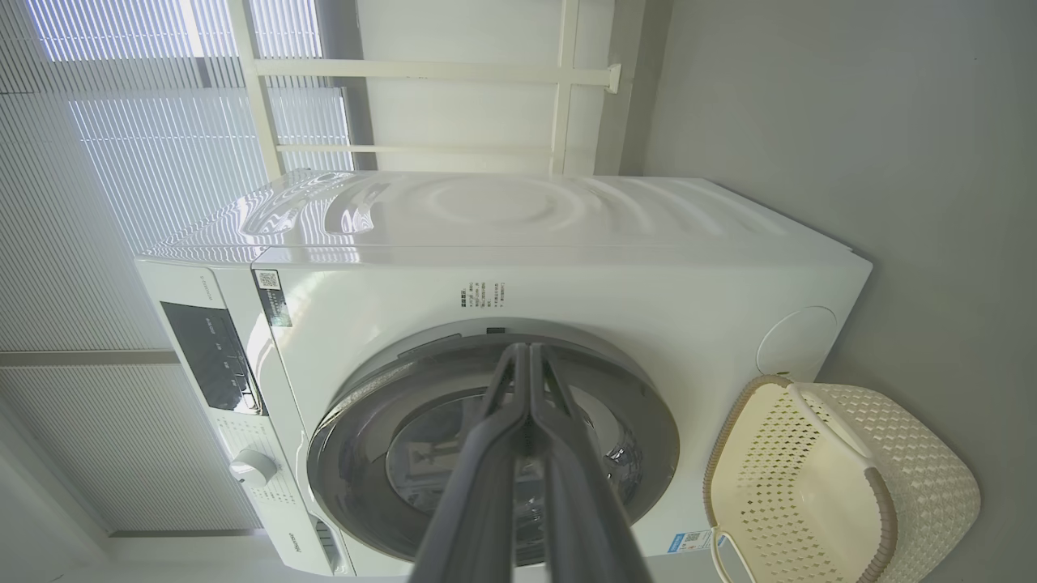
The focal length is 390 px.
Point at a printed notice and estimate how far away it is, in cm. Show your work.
Position in the image: (484, 294)
Edges: (460, 295), (505, 295)
Apparent size = 505 - 460 = 45 px
Real size: about 4.6 cm
Distance from the camera = focal length * real size / apparent size = 390 * 4.6 / 45 = 39.9 cm
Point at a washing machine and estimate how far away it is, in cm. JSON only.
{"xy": [351, 292], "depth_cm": 39.2}
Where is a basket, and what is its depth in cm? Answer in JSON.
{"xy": [840, 492], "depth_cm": 49.7}
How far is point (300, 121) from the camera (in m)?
1.014
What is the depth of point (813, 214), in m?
0.525
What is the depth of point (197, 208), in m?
1.121
